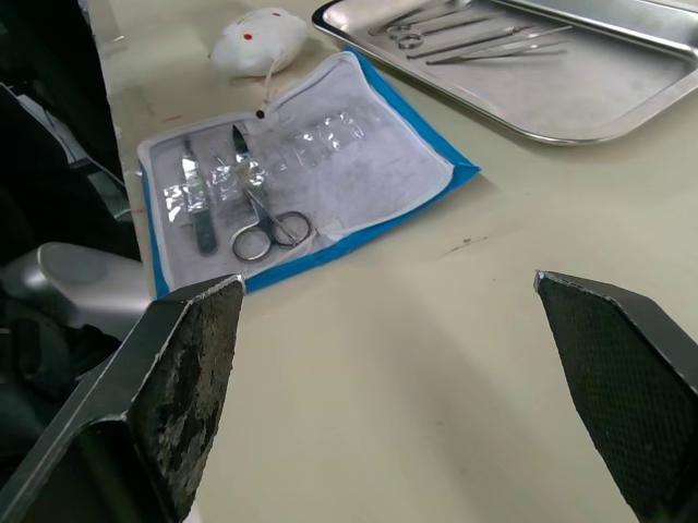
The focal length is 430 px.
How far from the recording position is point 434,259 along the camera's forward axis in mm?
214

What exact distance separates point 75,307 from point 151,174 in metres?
0.20

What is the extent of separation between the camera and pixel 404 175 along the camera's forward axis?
25.0cm

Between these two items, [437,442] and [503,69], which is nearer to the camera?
[437,442]

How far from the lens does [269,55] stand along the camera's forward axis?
1.173 ft

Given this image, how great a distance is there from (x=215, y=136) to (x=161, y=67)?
0.19 metres

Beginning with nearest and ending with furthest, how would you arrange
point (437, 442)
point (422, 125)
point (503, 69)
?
point (437, 442)
point (422, 125)
point (503, 69)

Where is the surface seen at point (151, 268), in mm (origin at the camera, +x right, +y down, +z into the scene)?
(-110, 7, 237)

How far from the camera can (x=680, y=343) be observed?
63 mm

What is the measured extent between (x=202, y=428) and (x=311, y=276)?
0.484ft

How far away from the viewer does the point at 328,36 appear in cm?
41.0

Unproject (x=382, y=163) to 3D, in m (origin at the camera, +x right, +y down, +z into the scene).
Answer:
(0.020, -0.056, 0.262)

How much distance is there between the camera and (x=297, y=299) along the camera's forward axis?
211 mm

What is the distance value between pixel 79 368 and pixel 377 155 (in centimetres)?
30.2

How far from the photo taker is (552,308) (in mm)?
93

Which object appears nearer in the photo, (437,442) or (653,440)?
(653,440)

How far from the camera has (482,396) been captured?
0.17 meters

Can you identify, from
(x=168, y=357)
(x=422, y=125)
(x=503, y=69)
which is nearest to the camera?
(x=168, y=357)

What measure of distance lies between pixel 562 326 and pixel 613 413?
0.02 meters

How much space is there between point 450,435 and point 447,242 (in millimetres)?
97

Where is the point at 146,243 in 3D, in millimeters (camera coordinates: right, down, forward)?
(-120, -7, 253)

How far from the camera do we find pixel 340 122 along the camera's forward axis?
11.81 inches

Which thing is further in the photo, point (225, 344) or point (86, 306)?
point (86, 306)
